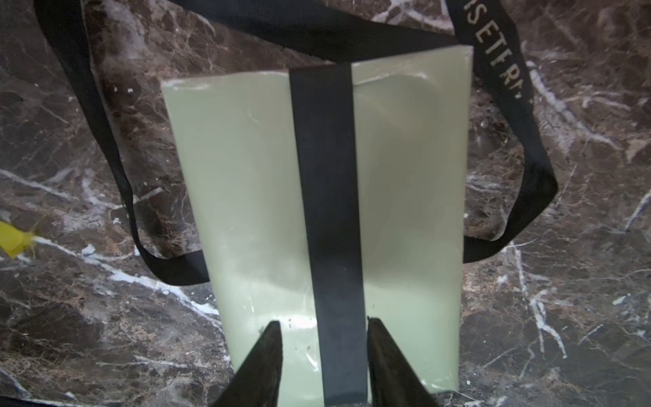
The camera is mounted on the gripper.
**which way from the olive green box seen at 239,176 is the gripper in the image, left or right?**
right

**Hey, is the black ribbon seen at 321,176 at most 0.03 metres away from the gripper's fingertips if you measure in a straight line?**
No.

